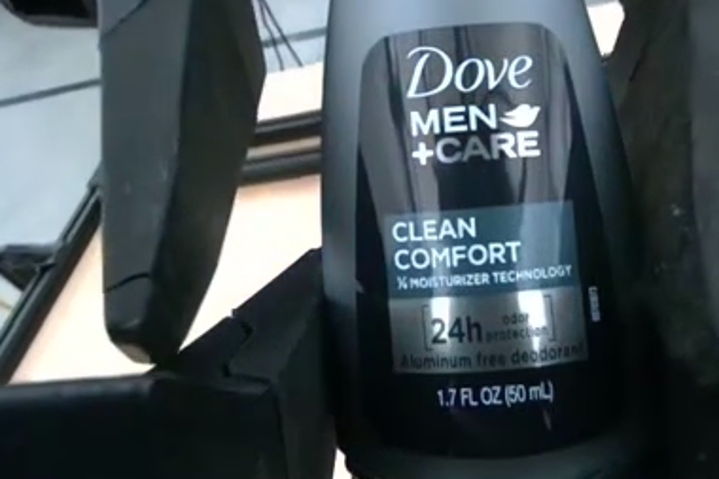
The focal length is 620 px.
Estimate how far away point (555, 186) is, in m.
0.08
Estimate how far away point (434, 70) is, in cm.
7.5
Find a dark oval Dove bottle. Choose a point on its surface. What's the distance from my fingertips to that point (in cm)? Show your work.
Where the fingertips would meet: at (484, 263), depth ≈ 11.0 cm
Dark oval Dove bottle: at (473, 175), depth ≈ 7.4 cm
Forward = object depth - fingertip depth = 7.4 - 11.0 = -3.6 cm
Right of the fingertips ≈ -0.4 cm
Down from the fingertips ≈ -1.7 cm
Straight-line distance = sqrt(forward^2 + right^2 + down^2) = sqrt((-3.6)^2 + (-0.4)^2 + (-1.7)^2) = 4.0 cm
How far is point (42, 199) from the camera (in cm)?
232.8
